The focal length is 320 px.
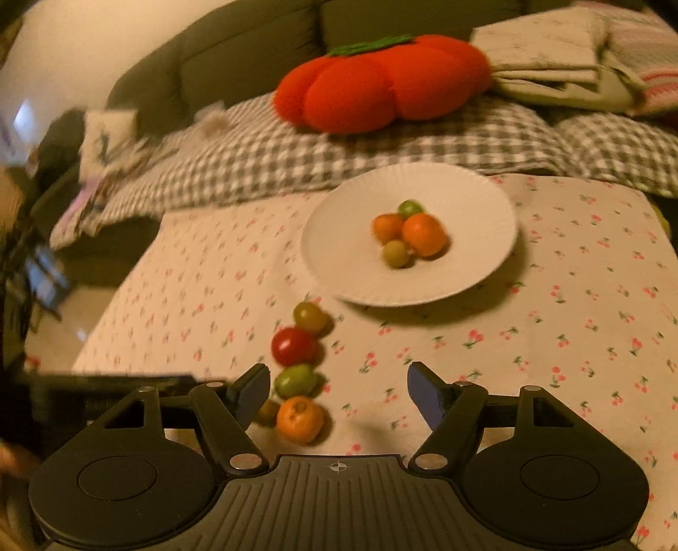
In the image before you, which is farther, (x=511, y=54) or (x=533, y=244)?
(x=511, y=54)

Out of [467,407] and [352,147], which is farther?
[352,147]

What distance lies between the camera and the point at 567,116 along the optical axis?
0.379 meters

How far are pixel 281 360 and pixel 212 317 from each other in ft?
0.441

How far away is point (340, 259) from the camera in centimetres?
31.2

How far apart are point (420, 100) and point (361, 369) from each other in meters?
0.333

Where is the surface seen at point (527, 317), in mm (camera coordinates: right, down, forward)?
(157, 20, 232)

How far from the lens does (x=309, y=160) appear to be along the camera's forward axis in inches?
17.09

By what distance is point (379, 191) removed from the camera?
14.12 inches

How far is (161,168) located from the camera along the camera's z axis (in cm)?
63.0

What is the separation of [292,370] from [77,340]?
54.25 inches

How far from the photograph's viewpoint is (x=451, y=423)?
0.071 metres

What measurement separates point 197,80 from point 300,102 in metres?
0.817

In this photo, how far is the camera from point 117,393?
130mm

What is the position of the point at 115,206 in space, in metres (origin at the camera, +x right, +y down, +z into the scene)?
(-0.591, -0.230, 0.659)

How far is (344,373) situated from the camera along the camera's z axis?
10.01 inches

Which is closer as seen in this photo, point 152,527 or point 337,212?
point 152,527

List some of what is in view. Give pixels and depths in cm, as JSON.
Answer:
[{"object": "red tomato", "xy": [293, 346], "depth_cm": 25.5}, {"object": "red tomato-shaped cushion", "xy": [381, 85], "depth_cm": 34.0}, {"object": "white plate", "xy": [339, 237], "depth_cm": 33.3}, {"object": "grey checked blanket", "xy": [296, 152], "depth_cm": 44.5}]
